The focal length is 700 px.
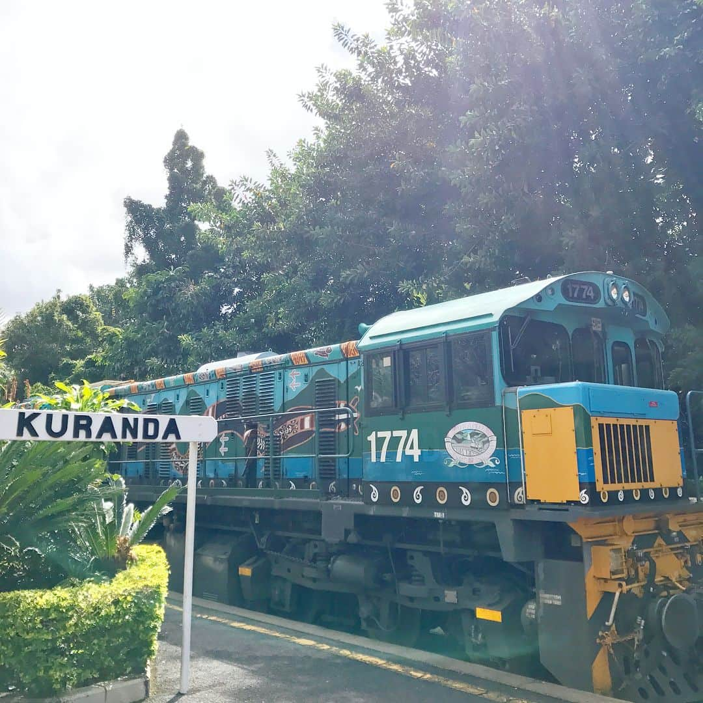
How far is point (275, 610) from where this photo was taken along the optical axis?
10859mm

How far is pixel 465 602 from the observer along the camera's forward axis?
7516 millimetres

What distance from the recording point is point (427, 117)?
1614cm

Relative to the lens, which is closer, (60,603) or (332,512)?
(60,603)

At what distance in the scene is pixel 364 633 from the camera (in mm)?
9859

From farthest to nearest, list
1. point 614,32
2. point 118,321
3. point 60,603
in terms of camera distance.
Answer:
point 118,321, point 614,32, point 60,603

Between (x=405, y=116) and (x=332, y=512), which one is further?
(x=405, y=116)

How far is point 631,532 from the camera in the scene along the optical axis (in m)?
6.90

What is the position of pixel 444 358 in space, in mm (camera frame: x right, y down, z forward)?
(1021, 82, 7660)

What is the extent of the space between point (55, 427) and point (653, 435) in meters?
5.91

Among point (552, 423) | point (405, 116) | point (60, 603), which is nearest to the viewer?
point (60, 603)

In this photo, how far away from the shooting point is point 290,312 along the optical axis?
18906 mm

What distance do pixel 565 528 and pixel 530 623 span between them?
3.26ft

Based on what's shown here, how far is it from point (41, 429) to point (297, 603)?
616 centimetres

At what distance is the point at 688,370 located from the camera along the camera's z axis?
1094 cm

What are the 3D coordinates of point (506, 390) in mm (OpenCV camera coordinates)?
(1575, 393, 7109)

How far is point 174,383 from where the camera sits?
43.9 ft

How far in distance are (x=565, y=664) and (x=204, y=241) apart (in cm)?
1980

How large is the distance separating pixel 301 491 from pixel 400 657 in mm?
3412

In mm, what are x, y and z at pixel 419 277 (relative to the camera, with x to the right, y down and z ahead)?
(1576, -1711, 16234)

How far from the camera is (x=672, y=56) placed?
1165cm

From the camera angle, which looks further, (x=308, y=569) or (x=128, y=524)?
(x=308, y=569)

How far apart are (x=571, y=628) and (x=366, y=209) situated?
490 inches
